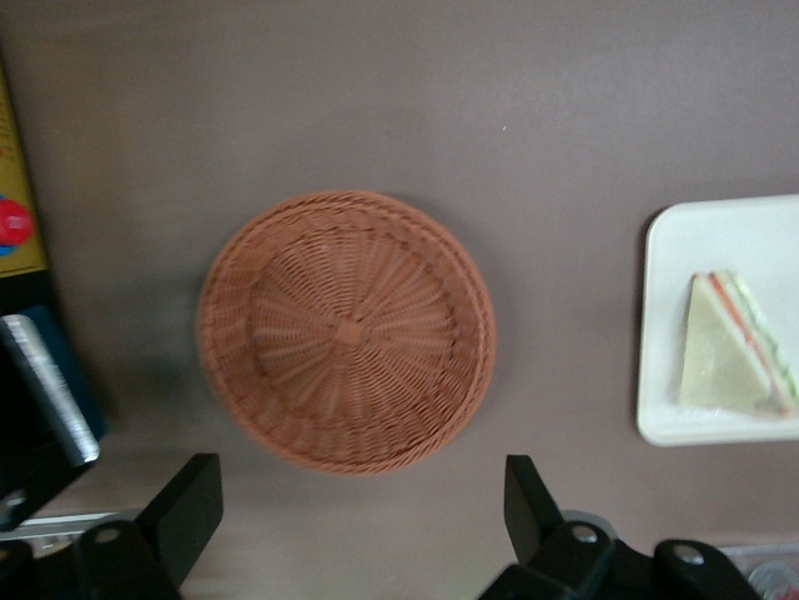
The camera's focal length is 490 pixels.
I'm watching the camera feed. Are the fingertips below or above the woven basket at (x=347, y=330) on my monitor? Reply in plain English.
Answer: The fingertips appear below the woven basket at (x=347, y=330) in the photo.
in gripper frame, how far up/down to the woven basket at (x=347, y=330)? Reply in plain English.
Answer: The up/down move of the end effector in its own frame that lines it up with the woven basket at (x=347, y=330) is 31 millimetres down.
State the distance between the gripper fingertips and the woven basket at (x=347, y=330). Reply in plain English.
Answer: Distance from the claw tips to the woven basket is estimated at 351 millimetres.
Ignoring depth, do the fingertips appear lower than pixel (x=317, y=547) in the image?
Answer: No.
